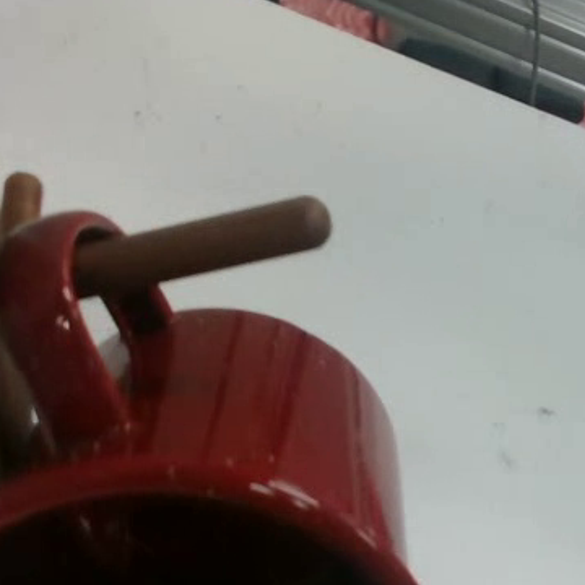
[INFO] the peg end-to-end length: 4.6 centimetres
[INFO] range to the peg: 16.6 centimetres
